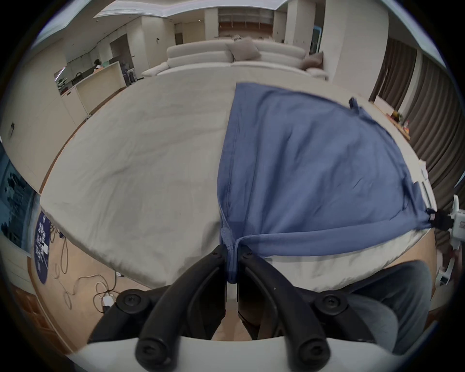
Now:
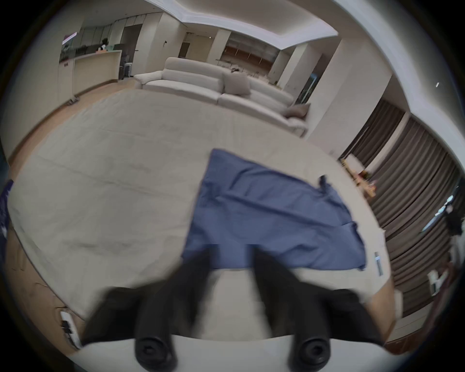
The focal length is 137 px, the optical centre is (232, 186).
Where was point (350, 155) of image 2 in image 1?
[378, 98]
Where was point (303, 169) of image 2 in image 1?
[330, 95]
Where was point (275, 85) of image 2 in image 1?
[283, 42]
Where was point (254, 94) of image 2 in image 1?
[264, 55]
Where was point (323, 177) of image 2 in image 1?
[352, 99]
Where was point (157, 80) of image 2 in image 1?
[165, 70]
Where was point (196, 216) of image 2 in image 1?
[233, 118]
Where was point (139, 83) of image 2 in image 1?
[149, 77]
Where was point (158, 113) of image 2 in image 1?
[178, 79]
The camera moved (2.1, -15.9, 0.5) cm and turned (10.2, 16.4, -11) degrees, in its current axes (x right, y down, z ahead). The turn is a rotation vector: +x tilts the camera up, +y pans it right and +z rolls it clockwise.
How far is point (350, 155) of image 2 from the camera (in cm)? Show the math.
In image 1: (378, 98)
Lens distortion: too large to triangulate
Depth ≈ 155.9 cm
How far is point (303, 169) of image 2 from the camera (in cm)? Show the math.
In image 1: (330, 95)
Lens distortion: too large to triangulate
Depth ≈ 59.7 cm
